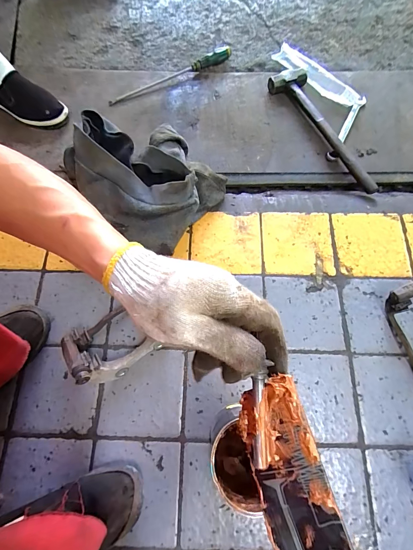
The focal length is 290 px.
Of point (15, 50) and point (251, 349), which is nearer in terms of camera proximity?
point (251, 349)

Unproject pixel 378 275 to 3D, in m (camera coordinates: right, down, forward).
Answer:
(0.356, 0.002, 0.599)

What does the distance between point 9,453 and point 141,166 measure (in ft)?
1.917

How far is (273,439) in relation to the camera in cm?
21.6

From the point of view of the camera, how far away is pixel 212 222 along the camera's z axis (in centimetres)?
64.9

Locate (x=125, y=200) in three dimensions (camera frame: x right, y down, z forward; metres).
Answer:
(-0.162, -0.149, 0.579)

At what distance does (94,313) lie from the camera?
0.578 metres

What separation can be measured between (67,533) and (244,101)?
0.978m

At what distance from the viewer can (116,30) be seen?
2.986 ft

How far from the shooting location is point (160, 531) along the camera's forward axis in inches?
18.14

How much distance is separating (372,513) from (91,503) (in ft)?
1.447

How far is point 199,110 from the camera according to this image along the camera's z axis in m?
0.791

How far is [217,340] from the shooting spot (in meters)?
0.222

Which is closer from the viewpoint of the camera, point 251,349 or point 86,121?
point 251,349

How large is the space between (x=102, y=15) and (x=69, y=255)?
1051mm

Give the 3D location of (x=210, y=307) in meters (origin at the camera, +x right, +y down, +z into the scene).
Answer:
(0.003, 0.026, 0.229)

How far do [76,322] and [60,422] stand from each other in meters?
0.177

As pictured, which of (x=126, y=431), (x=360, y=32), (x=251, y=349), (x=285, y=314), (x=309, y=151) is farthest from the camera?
(x=360, y=32)

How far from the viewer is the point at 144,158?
59.7cm

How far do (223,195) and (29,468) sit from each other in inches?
25.49

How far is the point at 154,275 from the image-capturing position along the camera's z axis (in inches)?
9.20

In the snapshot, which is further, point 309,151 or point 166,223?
point 309,151

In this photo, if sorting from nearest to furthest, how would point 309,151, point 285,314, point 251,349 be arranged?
point 251,349, point 285,314, point 309,151
